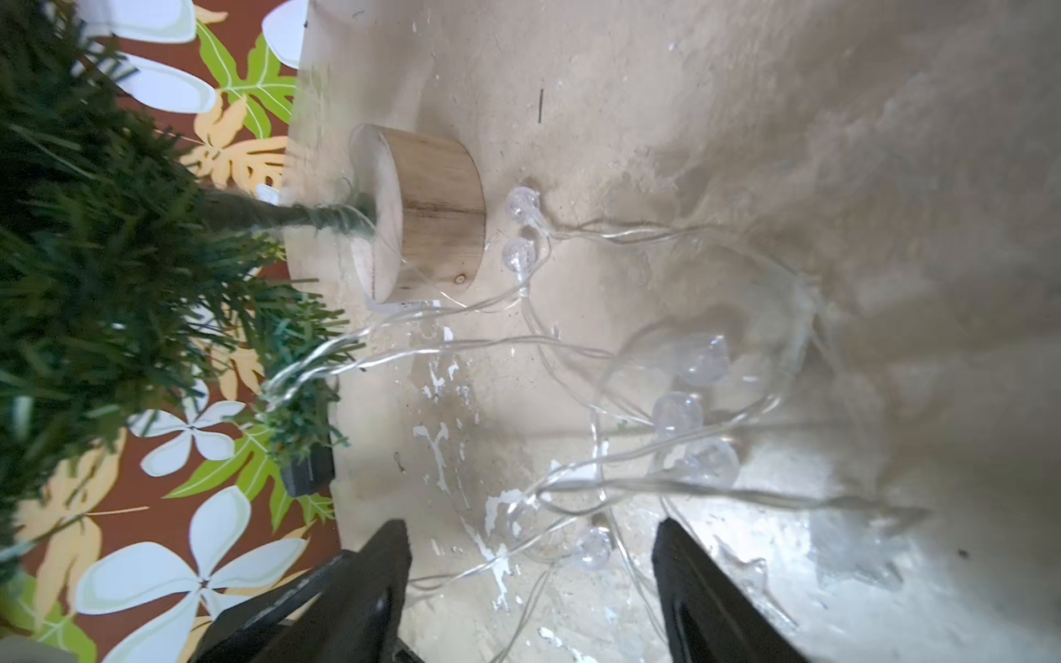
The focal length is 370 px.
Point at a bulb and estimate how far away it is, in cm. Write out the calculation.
Location: (676, 410)
Edge pixels: (652, 420), (700, 405)
Size in pixels = √((700 − 652)² + (420 − 405)²) = 50 px
True size ≈ 1.9 cm
Depth = focal length × true size ÷ size in pixels = 370 × 1.9 ÷ 50 = 14.1 cm
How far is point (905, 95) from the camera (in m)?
0.087
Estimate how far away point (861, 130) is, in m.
0.093
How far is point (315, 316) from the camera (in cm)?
13.8
